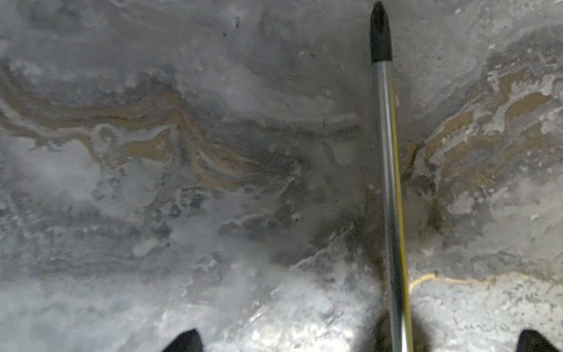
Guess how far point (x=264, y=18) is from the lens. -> Estimated at 0.112 metres.
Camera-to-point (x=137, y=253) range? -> Roughly 0.129 metres from the viewpoint.
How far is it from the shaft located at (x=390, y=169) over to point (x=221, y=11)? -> Roughly 0.064 metres in a straight line.
